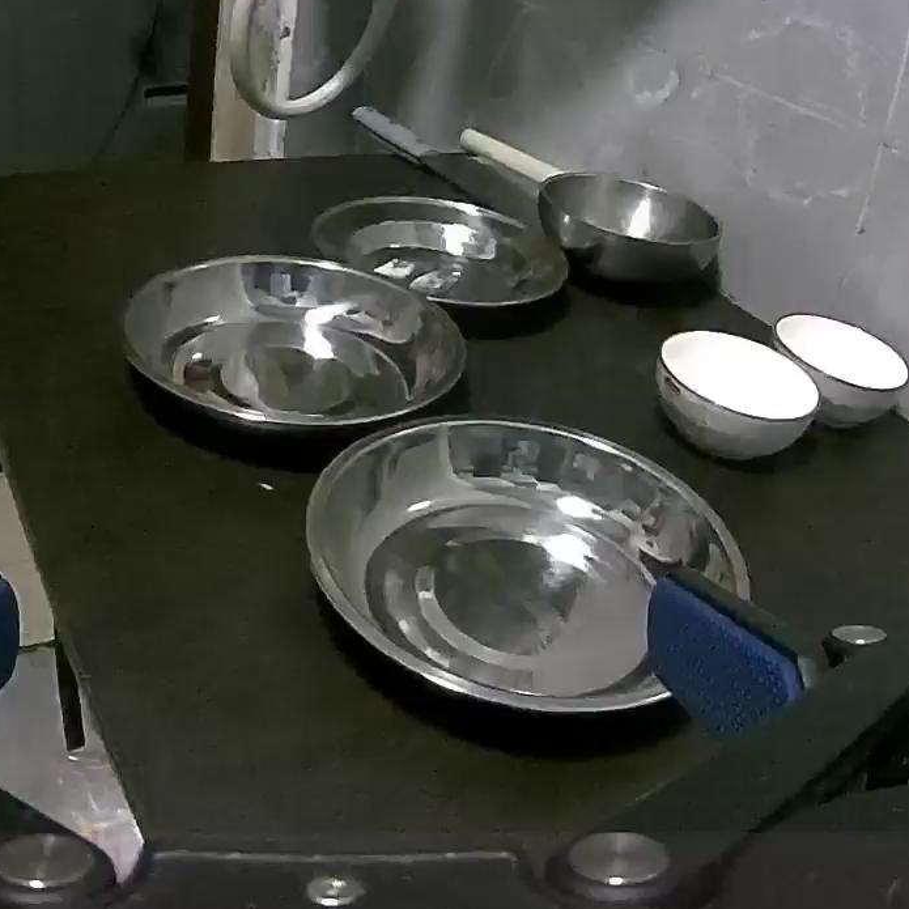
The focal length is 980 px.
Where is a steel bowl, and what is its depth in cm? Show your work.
Location: (259, 342)
Opposite edges: (124, 343), (463, 343)
Apparent size = 463 − 124 = 339 px
Real size ≈ 17.2 cm
Distance from the camera = focal length × real size ÷ apparent size = 980 × 17.2 ÷ 339 = 49.7 cm
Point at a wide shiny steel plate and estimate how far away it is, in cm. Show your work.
Location: (455, 253)
Opposite edges: (319, 215), (563, 282)
Apparent size = √((563 − 319)² + (282 − 215)²) = 253 px
Real size ≈ 16.3 cm
Distance from the camera = focal length × real size ÷ apparent size = 980 × 16.3 ÷ 253 = 63.1 cm
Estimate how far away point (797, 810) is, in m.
0.064
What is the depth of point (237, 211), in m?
0.673
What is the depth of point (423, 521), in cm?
38.4
